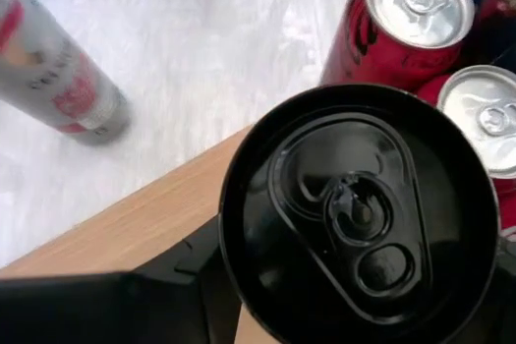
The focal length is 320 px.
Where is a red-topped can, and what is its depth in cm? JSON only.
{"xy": [404, 28], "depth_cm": 14.8}
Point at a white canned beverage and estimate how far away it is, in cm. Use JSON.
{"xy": [50, 82], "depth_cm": 18.9}
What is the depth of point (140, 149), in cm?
28.3
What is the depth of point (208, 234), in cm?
7.9
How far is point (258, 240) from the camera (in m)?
0.075
